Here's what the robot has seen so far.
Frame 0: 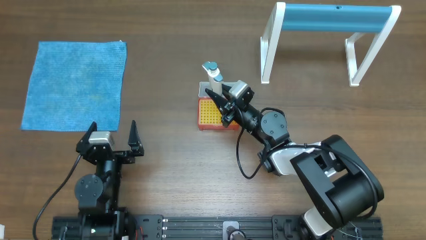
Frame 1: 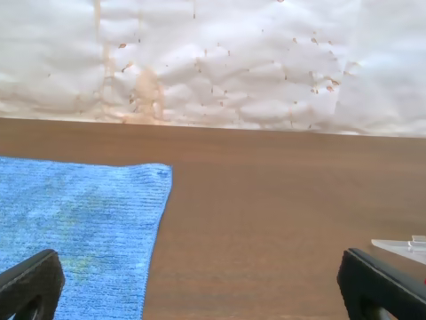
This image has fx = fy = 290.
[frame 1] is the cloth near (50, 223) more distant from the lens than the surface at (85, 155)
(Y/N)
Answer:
N
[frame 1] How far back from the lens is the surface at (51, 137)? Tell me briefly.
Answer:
It's roughly 0.542 metres from the lens.
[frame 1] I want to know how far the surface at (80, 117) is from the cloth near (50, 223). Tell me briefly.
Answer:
That's roughly 0.343 metres.
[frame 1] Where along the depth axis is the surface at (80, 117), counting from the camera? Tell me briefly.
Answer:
0.619 metres.
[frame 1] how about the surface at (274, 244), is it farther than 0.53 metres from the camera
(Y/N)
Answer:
N
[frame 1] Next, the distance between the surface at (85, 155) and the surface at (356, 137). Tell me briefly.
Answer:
Looks like 0.551 metres.
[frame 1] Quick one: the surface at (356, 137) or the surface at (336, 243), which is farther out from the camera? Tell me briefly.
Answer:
That would be the surface at (356, 137).
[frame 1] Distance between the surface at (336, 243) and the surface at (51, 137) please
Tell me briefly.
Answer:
Roughly 0.519 metres.
